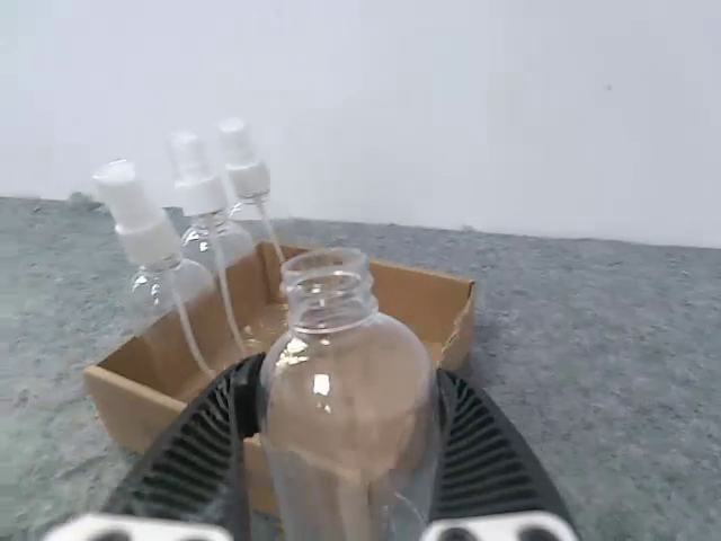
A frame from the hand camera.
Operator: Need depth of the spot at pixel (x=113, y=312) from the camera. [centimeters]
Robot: 39.2 cm
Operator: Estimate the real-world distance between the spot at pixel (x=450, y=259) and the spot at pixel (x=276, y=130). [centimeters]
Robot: 20.0 cm
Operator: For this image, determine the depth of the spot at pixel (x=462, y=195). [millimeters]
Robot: 465 mm
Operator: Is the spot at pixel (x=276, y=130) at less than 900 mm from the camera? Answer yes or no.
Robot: yes
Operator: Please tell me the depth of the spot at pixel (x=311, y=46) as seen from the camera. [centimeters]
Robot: 41.9 cm
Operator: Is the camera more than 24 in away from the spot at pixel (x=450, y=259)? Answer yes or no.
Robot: no
